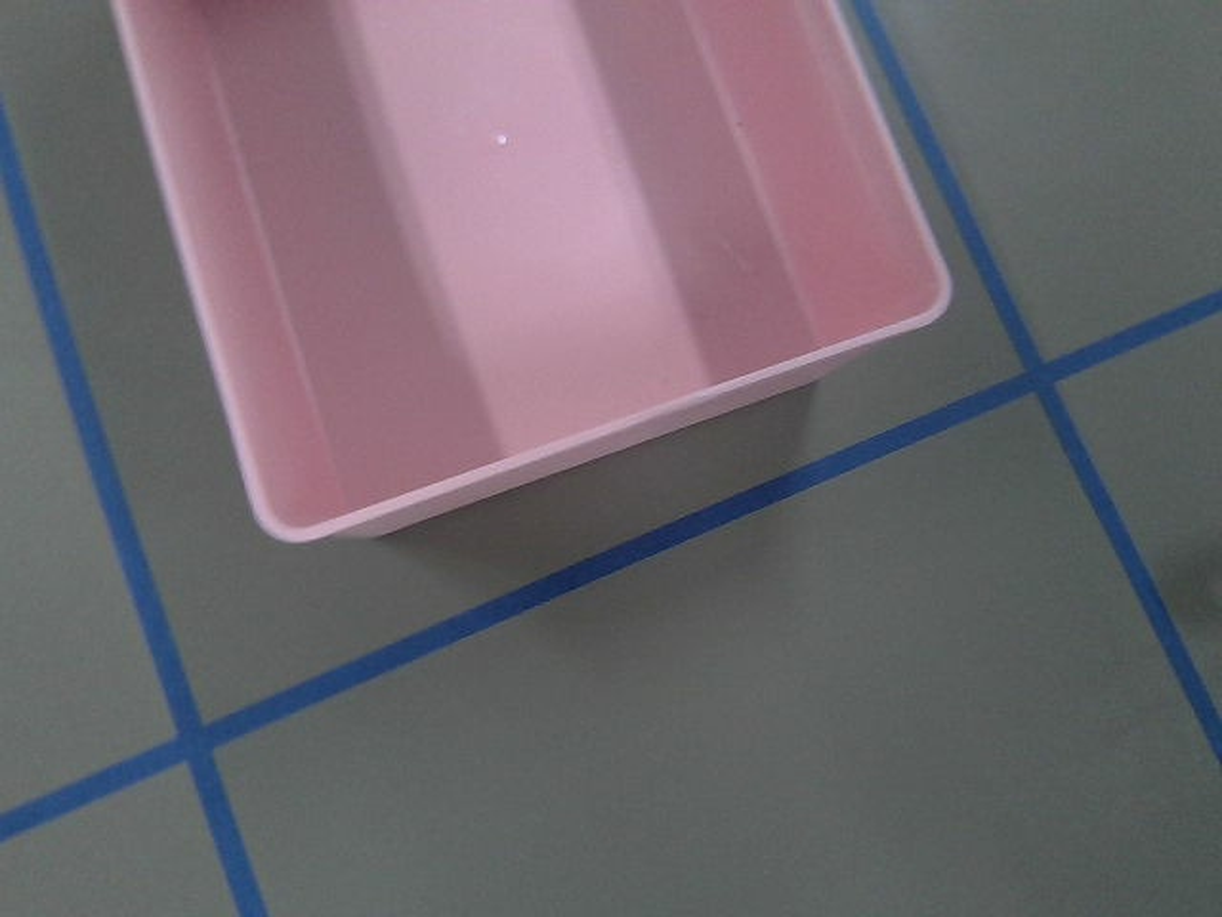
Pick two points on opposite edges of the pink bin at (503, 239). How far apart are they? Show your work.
True size ≈ 24.1 cm
Edge pixels: (190, 283), (868, 89)
Apparent size = √((868 − 190)² + (283 − 89)²) = 705 px
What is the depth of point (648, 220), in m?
0.40
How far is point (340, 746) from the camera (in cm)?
35.4
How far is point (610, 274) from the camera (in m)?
0.40
